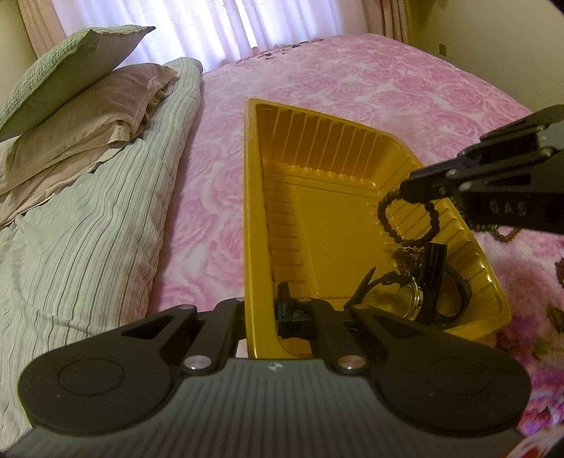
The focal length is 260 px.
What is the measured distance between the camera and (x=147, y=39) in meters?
1.273

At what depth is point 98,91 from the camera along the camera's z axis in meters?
0.392

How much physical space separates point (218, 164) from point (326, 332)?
0.417m

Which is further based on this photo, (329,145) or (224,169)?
(224,169)

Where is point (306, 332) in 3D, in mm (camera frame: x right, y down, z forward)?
(12, 44, 98)

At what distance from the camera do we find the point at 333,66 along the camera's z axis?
0.722 metres

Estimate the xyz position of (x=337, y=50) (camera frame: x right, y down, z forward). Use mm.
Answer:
(239, -664, 833)

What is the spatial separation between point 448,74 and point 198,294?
2.514 feet

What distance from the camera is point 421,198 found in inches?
6.26

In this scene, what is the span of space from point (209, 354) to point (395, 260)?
217 mm

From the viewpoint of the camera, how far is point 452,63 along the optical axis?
4.312 feet

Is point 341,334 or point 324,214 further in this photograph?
point 324,214

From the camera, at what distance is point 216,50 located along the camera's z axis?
143.3 centimetres

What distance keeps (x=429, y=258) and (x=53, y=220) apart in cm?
50.7

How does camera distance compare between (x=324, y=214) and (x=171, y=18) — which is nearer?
(x=324, y=214)

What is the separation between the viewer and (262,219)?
142 millimetres

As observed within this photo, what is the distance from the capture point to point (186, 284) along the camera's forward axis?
0.946 feet
